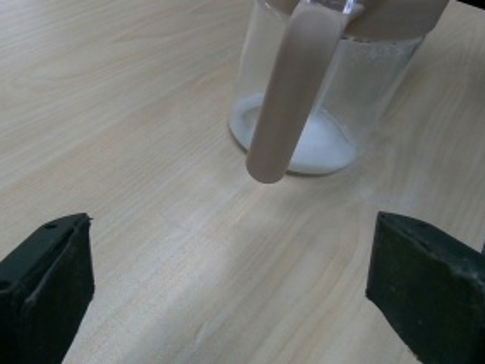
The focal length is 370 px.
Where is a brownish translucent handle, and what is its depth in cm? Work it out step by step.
Position in the image: (316, 23)
Endpoints: (267, 84), (312, 102)
Span in the image = √((312 − 267)² + (102 − 84)²) = 48 px
Physical span ≈ 1.7 cm
Distance from the camera = focal length × physical span / span in the image = 370 × 1.7 / 48 = 13.1 cm
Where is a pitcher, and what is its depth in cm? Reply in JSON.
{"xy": [329, 48], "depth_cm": 12.2}
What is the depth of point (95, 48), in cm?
25.9
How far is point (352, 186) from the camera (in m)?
0.200
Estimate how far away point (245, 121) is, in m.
0.195
